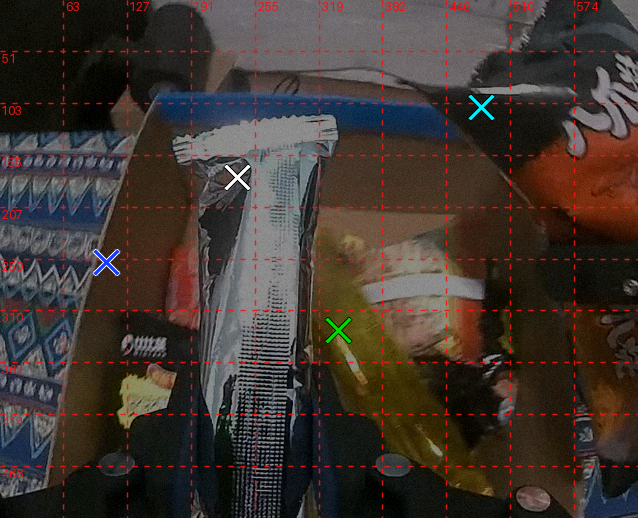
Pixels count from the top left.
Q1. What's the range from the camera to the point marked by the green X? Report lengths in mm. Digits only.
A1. 210

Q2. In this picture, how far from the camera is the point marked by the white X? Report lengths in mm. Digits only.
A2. 120

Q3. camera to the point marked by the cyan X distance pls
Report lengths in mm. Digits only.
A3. 112

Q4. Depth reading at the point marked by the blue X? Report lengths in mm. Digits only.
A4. 216

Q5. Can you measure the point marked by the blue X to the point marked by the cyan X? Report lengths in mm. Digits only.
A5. 185

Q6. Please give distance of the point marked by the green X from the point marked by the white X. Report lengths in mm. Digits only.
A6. 109

